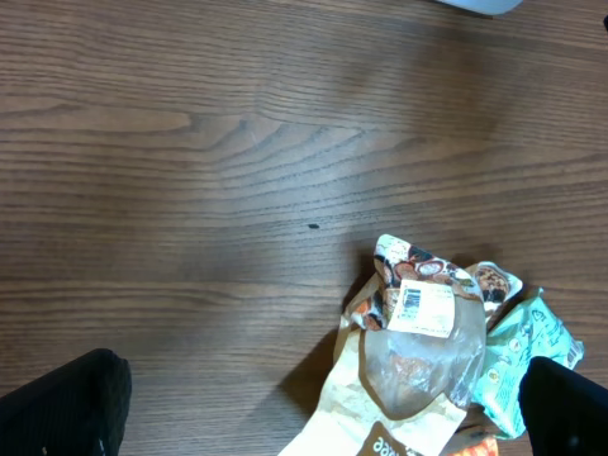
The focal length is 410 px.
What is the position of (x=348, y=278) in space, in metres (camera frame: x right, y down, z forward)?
(0.036, 0.040, 0.330)

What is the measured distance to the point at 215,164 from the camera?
0.31 metres

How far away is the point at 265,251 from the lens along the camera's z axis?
1.039 ft

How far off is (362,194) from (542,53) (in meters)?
0.21

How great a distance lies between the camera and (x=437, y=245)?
0.34 m

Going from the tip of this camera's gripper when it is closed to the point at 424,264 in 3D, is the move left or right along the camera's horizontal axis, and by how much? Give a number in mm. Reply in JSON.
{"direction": "right", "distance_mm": 83}

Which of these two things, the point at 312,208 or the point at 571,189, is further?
the point at 571,189

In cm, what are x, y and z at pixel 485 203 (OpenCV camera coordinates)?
(15.8, -2.1, 34.9)

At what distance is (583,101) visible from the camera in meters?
0.36

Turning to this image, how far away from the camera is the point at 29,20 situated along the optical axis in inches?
11.08

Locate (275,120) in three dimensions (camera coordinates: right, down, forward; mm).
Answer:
(-21, -81, 313)

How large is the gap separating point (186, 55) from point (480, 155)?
9.78 inches

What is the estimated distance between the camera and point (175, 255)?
0.30 meters

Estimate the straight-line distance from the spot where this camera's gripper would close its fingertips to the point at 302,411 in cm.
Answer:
25.9

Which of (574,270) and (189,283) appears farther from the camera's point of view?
(574,270)

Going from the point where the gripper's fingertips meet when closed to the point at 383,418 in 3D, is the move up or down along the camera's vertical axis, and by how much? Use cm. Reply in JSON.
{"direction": "down", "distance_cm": 10.2}

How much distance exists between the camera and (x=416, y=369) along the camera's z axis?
30.8 centimetres

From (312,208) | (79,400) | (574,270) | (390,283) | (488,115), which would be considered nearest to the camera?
(79,400)

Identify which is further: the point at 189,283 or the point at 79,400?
the point at 189,283

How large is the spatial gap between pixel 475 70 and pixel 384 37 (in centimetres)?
8.5

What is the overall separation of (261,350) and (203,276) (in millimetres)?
73

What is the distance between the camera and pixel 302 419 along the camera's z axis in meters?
0.33

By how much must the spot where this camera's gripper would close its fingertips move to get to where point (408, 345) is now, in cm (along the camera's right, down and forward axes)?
(7.4, 5.2, 20.4)

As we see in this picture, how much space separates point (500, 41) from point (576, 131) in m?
0.11

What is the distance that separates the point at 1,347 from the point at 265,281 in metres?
0.18

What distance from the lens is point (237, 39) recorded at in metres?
0.31

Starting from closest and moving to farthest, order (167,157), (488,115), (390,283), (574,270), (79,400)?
(79,400), (390,283), (167,157), (488,115), (574,270)
